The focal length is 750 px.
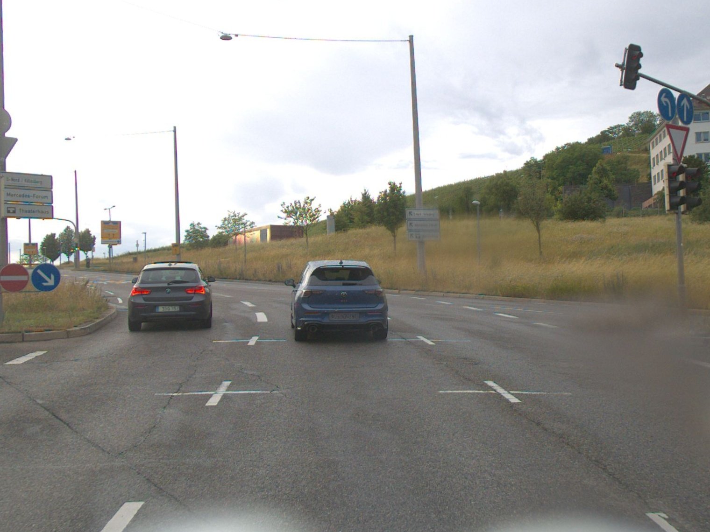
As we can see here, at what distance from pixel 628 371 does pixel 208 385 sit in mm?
5478

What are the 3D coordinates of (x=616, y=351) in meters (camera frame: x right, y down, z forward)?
(4.31, 1.34, 12.25)

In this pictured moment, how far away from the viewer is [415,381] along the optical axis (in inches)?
371

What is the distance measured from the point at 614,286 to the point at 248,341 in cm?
1444

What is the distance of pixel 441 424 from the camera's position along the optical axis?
7.11 meters

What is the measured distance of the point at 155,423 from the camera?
752 centimetres

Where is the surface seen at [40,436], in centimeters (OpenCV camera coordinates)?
(-288, 149, 710)

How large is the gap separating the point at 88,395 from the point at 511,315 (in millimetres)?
13509

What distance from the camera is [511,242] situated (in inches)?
2188

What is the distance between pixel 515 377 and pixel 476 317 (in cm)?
1020

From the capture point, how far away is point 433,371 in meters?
10.2

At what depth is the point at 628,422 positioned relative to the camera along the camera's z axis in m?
6.88

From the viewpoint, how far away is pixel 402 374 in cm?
1005

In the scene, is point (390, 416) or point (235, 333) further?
point (235, 333)

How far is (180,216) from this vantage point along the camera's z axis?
64747mm

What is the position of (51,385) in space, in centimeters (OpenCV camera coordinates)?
(-384, 144, 980)

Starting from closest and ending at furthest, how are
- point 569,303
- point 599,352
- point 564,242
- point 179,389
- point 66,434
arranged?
point 66,434, point 179,389, point 599,352, point 569,303, point 564,242

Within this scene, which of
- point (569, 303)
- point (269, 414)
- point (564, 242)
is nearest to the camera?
point (269, 414)

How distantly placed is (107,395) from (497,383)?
468 cm

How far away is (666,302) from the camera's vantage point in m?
22.5

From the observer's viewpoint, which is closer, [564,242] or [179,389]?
[179,389]

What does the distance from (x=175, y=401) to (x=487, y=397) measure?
3.52m

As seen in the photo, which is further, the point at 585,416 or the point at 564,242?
the point at 564,242
